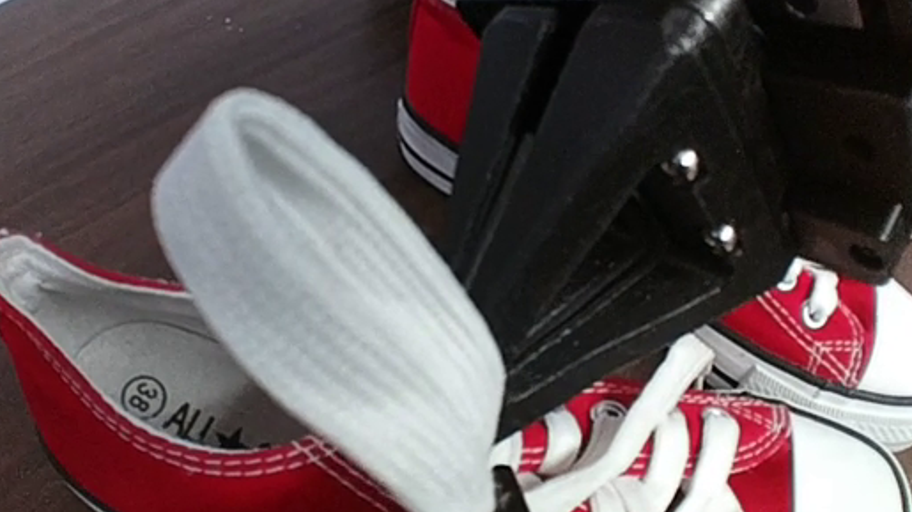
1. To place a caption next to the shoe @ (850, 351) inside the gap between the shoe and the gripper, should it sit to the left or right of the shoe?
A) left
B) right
A
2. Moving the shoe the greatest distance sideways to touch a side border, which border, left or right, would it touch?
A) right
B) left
B
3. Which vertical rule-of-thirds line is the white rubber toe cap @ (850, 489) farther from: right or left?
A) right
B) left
B
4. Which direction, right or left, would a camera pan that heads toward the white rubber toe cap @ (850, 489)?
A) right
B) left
A
